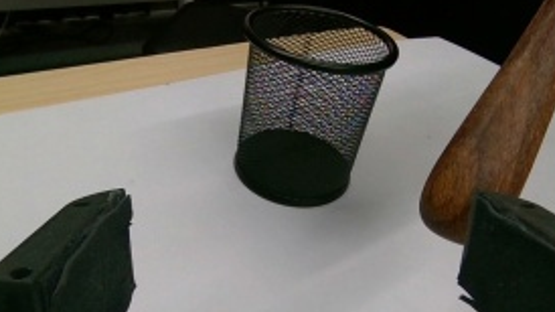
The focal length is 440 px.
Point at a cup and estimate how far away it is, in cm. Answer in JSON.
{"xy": [321, 67], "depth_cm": 22.2}
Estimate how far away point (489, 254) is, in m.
0.091
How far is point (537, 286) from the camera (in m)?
0.078
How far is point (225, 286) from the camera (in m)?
0.234
